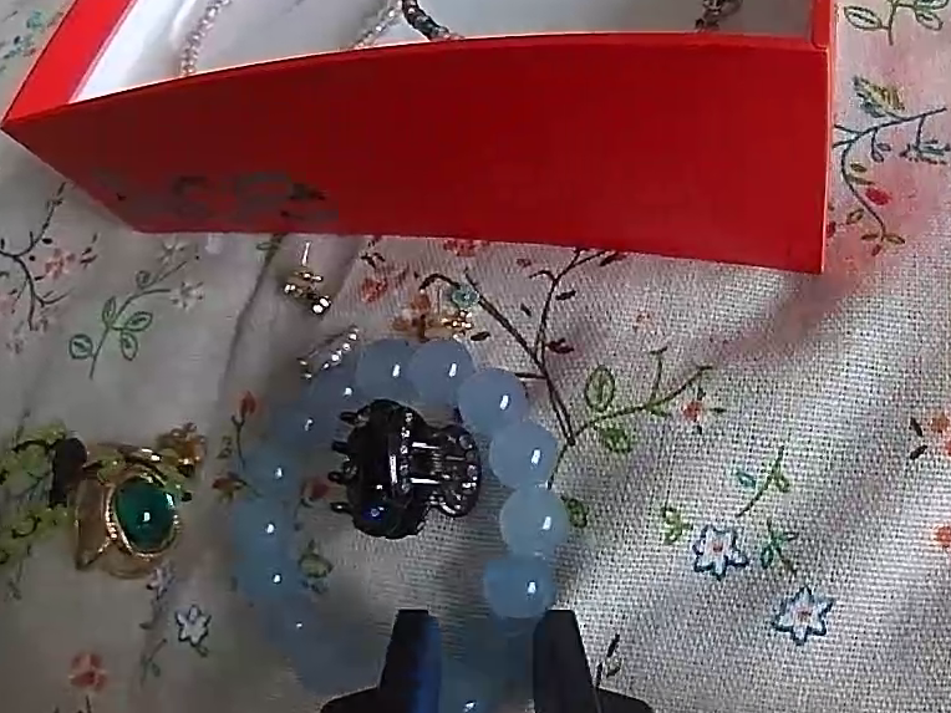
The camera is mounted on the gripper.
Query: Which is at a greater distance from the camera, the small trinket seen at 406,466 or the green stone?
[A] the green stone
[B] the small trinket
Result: A
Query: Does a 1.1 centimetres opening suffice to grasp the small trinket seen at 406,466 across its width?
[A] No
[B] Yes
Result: A
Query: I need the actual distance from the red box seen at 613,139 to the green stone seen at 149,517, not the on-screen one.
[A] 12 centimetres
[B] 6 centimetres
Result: A
